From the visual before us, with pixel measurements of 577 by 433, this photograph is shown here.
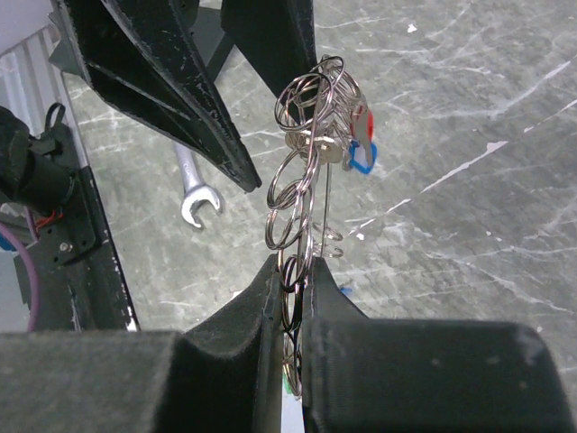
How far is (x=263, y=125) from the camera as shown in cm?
46.8

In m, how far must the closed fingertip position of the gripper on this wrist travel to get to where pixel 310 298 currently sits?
0.052

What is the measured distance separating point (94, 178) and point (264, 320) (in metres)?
0.505

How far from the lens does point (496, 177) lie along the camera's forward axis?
0.372 m

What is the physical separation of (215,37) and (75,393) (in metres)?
0.542

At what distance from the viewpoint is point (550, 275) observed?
1.093 feet

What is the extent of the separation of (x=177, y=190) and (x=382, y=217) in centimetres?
24.4

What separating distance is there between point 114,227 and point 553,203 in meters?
0.477

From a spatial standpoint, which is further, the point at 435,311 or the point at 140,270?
the point at 140,270

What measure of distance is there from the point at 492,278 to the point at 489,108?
178 millimetres

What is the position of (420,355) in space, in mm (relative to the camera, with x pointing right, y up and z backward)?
(11, -11, -31)

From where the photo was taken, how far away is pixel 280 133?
457mm

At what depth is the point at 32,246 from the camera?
504mm

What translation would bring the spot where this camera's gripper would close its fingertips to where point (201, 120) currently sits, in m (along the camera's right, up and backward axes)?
(-0.039, 0.056, -0.007)

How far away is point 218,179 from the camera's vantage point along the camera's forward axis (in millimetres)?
463

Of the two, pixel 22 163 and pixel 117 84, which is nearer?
pixel 117 84

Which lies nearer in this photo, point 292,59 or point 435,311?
point 292,59

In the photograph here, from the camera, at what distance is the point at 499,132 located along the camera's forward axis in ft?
1.262

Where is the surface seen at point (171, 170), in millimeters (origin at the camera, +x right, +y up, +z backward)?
(-141, 55, -486)

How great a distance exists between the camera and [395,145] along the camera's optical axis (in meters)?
0.413

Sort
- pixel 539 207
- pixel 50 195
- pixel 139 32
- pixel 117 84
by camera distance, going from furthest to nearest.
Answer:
pixel 50 195 → pixel 539 207 → pixel 117 84 → pixel 139 32

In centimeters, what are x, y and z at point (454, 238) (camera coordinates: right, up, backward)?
(16.0, -2.1, -36.6)

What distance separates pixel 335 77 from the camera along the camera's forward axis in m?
0.156

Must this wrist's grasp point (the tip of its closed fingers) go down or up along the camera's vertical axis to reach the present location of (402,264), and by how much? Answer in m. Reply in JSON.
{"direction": "down", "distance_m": 0.029}

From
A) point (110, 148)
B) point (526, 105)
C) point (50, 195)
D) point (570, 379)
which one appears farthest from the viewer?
point (110, 148)

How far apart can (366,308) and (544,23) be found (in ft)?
1.202

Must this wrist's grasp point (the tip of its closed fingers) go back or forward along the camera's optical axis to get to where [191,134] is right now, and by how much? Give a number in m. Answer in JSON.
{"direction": "forward", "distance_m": 0.026}
